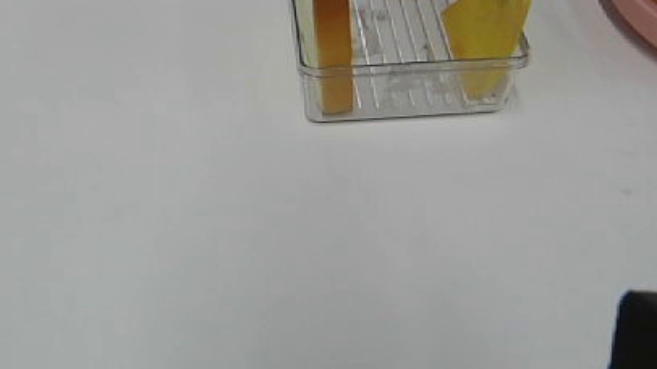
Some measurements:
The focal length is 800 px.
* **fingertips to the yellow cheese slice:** 41.1 cm
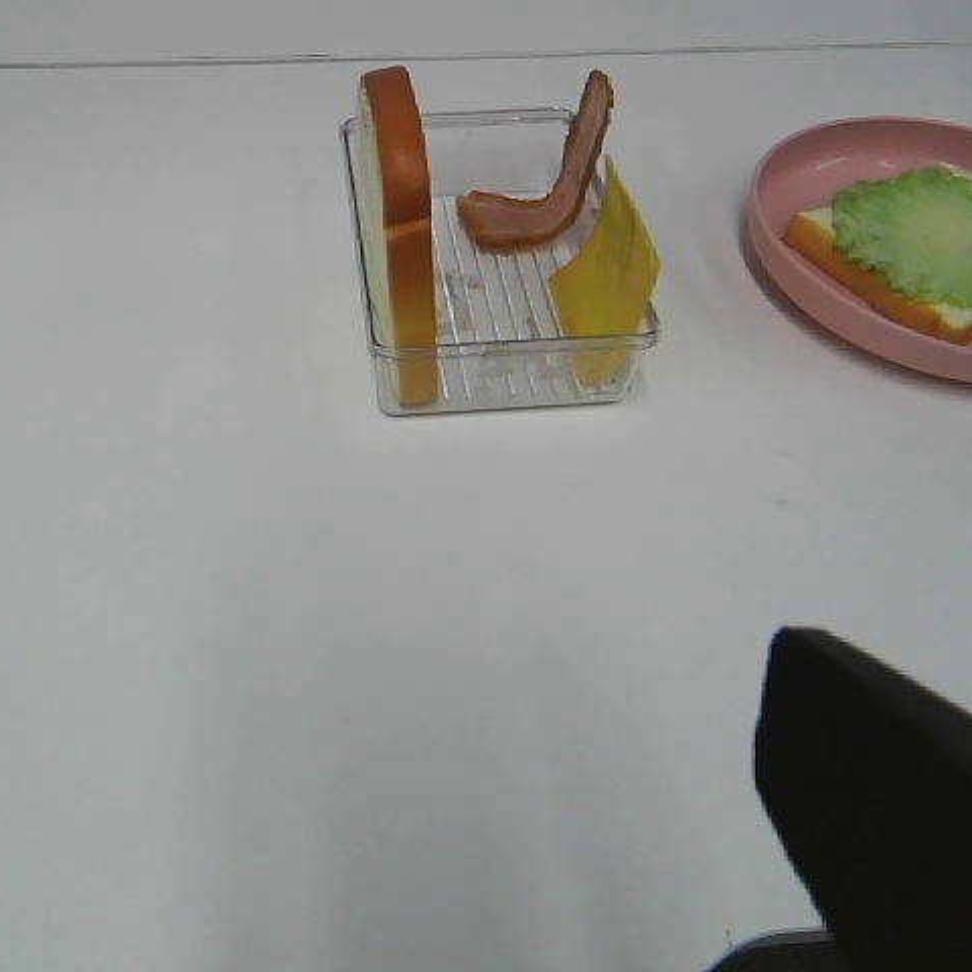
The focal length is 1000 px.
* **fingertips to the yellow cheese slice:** 41.1 cm
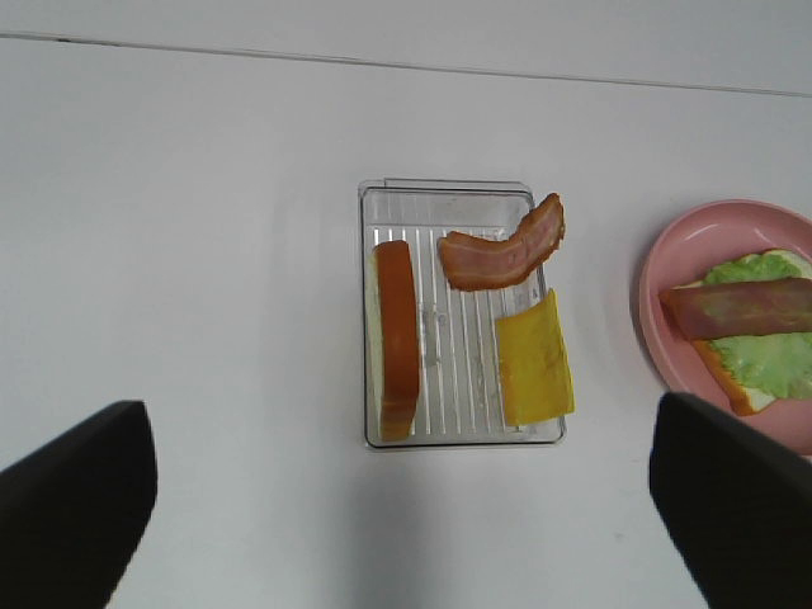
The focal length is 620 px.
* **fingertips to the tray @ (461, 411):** 34.5 cm
